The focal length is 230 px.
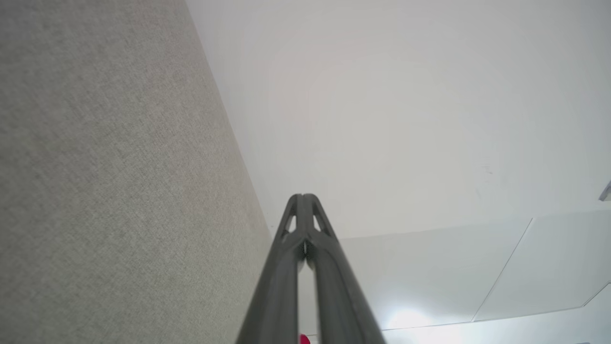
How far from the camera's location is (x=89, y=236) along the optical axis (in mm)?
135

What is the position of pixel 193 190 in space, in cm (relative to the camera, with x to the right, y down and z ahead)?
(-11.4, 2.8, 24.4)

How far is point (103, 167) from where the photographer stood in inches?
5.87

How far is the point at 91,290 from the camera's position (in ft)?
0.439

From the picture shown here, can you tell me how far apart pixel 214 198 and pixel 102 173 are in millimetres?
148

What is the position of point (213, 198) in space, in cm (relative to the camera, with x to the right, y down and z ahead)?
(-10.9, 4.3, 28.4)

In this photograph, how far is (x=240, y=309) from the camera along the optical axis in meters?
0.316

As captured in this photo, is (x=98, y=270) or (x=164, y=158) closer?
(x=98, y=270)

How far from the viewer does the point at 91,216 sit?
0.137 meters

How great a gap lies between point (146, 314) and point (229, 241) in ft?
0.473

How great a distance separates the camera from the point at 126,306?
15.4cm

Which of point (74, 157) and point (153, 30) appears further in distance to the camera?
point (153, 30)

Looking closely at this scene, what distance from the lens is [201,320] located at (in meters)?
0.230

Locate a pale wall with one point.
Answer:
[406, 119]

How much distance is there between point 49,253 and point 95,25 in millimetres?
151

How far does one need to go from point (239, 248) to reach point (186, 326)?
0.134 metres

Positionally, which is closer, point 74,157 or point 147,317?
point 74,157

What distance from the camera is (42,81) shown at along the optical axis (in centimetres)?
11.9
